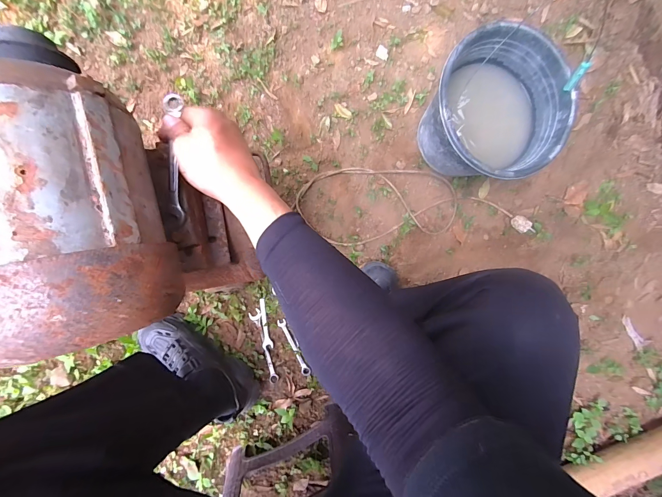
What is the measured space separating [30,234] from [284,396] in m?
0.651

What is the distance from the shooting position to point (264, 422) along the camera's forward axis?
0.730 meters

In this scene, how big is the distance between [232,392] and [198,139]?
1.733 ft

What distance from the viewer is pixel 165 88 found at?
2.245 ft

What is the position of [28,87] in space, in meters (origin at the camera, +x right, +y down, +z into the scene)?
(-0.220, -0.117, 0.220)

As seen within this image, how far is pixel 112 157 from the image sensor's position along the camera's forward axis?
24.8cm

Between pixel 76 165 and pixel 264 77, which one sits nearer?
pixel 76 165

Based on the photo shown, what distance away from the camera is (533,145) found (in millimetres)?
615

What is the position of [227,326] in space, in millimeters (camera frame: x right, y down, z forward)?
(-246, 185, 720)

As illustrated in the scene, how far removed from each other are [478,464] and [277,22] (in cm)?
85.6

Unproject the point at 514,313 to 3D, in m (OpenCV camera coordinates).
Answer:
(0.185, 0.066, 0.304)

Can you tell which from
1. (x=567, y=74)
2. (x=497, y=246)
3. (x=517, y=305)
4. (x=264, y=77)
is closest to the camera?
(x=517, y=305)

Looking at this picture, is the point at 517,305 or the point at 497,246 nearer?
the point at 517,305

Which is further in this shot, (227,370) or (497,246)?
(497,246)

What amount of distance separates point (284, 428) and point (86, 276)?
0.665 m

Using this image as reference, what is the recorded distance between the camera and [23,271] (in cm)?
20.5

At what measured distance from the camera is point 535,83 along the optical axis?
1.954 feet

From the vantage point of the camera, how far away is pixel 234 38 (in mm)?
693

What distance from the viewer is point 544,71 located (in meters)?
0.575

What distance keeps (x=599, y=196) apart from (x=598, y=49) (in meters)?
0.345

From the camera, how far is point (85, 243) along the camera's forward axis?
0.231 meters

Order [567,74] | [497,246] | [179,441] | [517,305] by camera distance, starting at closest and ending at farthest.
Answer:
[517,305] → [179,441] → [567,74] → [497,246]

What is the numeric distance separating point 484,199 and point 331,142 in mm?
413
